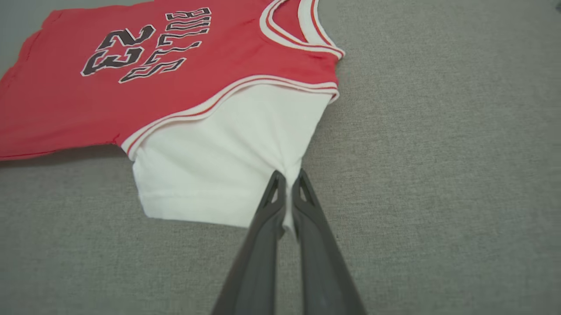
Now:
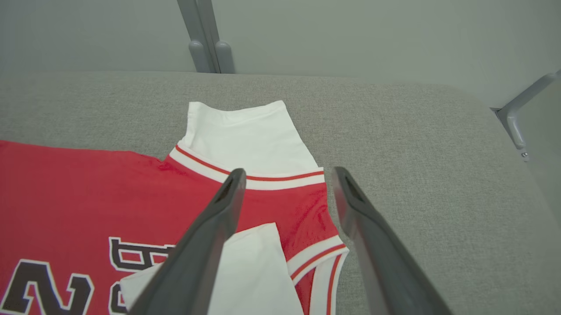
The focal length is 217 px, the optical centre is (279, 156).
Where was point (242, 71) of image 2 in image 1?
hidden
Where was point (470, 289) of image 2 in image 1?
[511, 122]
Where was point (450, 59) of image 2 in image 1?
out of view
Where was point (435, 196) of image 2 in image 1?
[460, 45]
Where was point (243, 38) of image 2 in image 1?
out of view
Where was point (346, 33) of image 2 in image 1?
out of view
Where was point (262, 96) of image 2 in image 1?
out of view
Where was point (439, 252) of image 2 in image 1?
[469, 91]
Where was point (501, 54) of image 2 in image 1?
out of view
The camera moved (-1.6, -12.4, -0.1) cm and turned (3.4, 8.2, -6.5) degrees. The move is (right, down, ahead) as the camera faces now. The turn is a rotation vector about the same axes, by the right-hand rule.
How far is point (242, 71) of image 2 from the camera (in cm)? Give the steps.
Match in image 1: hidden, so can't triangulate
Estimated depth ≈ 62.7 cm
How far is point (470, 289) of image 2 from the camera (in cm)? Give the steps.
Match in image 1: (511, 122)
Lens distortion: too large to triangulate
Estimated depth ≈ 19.7 cm
